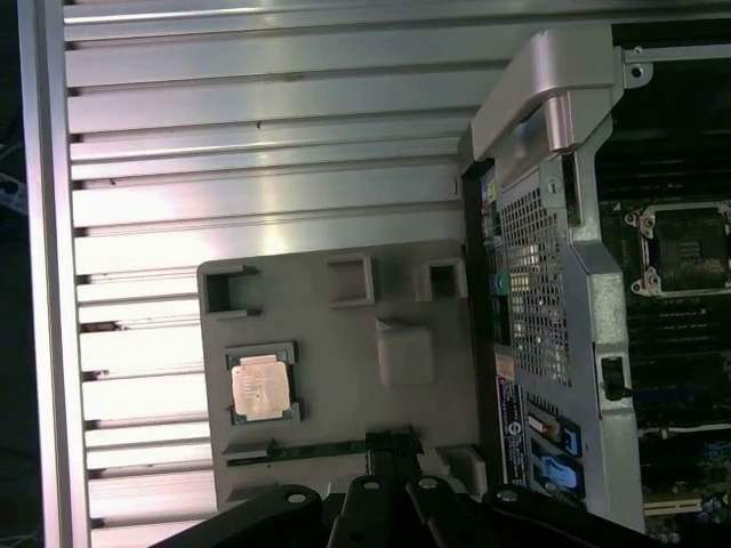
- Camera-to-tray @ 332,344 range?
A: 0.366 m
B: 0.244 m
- A
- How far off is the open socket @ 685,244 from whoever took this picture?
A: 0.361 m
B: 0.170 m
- A
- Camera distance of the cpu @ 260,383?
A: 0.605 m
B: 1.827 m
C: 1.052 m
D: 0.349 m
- D
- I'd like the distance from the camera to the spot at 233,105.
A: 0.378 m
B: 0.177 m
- A
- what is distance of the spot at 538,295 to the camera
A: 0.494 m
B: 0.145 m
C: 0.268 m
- C
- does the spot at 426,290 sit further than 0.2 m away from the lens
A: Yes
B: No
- A
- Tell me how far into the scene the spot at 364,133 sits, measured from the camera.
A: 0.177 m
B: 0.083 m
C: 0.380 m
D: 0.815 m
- C
